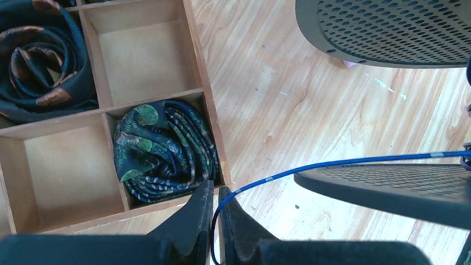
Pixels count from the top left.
distance gripper fingertips→the wooden tray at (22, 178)? Roughly is fine.
approx 8 inches
distance gripper fingertips→the dark grey perforated spool at (392, 28)? Roughly is fine.
approx 4 inches
